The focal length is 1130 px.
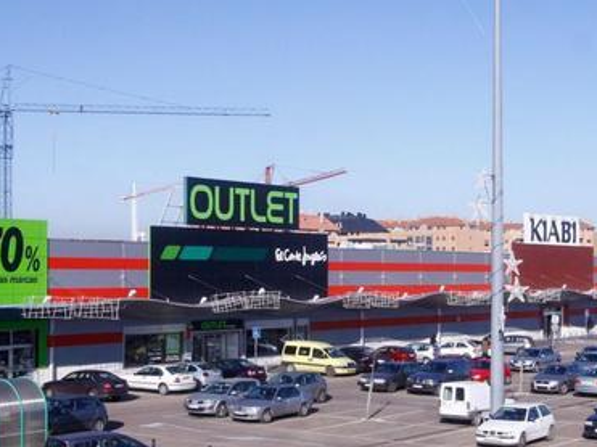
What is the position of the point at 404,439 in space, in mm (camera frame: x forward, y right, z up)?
(34929, 3310, -6747)

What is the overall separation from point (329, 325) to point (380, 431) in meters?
28.7

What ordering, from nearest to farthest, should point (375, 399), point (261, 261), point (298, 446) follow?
point (298, 446), point (375, 399), point (261, 261)

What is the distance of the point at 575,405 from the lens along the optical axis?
146 ft

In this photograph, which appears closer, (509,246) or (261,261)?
(261,261)

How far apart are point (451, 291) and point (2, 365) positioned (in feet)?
113

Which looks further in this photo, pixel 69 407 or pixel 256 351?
pixel 256 351

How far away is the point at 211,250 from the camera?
55856 mm

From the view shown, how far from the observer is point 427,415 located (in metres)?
41.3

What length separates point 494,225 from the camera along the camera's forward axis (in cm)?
3554

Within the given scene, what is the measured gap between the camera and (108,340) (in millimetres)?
52033

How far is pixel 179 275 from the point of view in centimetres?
5450

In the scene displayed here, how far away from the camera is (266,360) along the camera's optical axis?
59469mm

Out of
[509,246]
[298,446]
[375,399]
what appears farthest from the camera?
[509,246]

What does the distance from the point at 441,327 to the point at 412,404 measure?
1160 inches

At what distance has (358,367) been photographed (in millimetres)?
56548

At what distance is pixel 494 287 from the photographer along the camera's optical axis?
36101 millimetres

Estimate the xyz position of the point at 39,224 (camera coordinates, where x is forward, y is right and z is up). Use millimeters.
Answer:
(48254, -10836, -54)

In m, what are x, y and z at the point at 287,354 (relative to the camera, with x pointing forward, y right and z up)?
(56.82, -0.55, -6.60)

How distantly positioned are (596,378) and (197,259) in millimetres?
19813

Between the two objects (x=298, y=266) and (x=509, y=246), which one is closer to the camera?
(x=298, y=266)

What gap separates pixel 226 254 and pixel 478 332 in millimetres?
27394

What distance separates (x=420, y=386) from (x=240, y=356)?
13427mm
